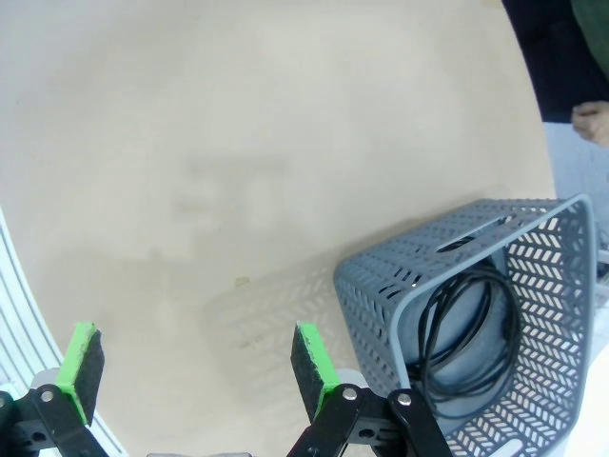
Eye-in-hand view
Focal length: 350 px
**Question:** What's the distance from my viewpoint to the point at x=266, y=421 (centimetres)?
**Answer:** 31.7 centimetres

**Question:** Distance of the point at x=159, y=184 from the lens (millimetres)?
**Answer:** 258 millimetres

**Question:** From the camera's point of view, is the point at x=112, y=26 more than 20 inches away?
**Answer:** No

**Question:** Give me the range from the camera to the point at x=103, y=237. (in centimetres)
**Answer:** 24.9 centimetres

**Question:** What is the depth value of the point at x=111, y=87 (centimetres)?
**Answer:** 23.3 centimetres

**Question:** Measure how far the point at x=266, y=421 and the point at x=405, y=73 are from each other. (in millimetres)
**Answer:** 350 millimetres

